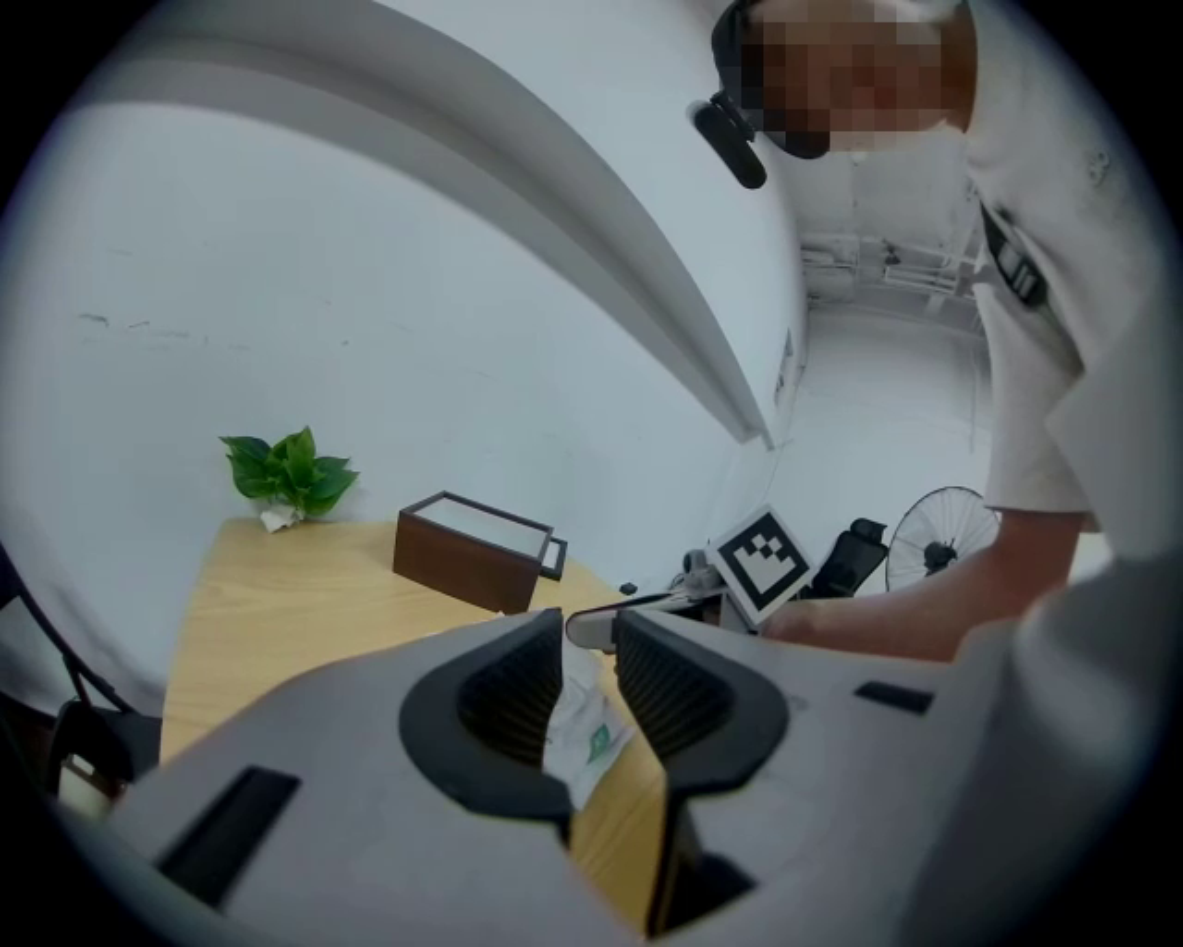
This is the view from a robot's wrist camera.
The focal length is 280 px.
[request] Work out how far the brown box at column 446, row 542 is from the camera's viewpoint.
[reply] The distance from the camera to the brown box at column 446, row 542 is 13.2 inches.
